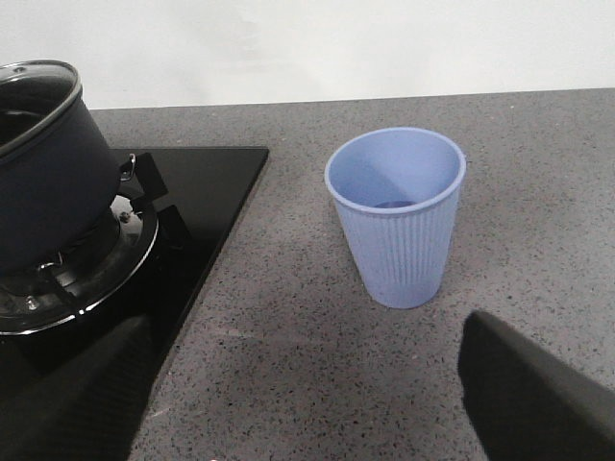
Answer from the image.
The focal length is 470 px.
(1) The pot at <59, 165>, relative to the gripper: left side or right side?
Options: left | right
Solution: left
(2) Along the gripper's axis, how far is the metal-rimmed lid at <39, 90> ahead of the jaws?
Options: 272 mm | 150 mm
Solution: 272 mm
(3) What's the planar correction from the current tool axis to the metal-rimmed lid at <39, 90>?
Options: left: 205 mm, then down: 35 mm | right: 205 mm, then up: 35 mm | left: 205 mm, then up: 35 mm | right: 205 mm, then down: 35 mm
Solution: left: 205 mm, then up: 35 mm
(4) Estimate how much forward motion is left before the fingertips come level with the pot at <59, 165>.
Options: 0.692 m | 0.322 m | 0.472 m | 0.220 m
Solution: 0.220 m
